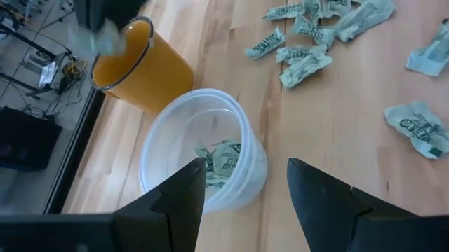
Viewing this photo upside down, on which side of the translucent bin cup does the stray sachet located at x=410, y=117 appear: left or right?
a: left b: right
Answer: a: left
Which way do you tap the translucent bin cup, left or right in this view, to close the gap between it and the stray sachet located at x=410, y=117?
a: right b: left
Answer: a: right
